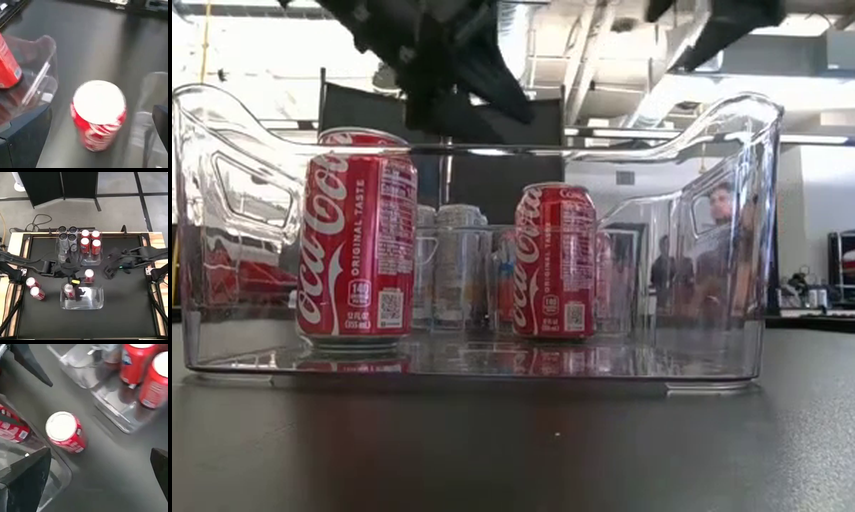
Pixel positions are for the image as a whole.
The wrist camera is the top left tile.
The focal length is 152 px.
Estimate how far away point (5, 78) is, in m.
0.289
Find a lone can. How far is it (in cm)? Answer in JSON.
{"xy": [99, 114], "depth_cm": 16.2}
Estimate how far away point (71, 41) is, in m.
0.405
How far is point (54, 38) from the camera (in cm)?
41.3
